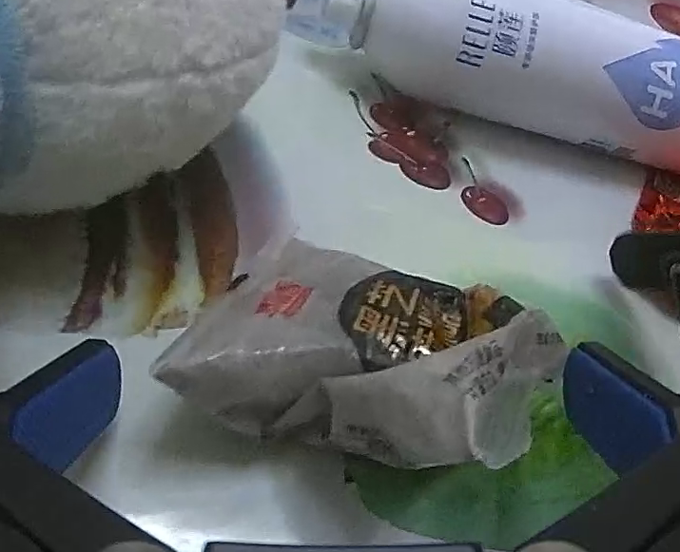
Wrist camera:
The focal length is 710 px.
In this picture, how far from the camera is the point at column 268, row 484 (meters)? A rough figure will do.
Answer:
0.17
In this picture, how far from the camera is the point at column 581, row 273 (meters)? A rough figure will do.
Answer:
0.24
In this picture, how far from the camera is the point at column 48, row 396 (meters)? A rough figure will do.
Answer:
0.11
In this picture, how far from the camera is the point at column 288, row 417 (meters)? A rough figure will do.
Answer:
0.15
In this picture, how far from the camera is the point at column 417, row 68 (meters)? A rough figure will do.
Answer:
0.26
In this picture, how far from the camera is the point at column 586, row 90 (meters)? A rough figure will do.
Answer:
0.25
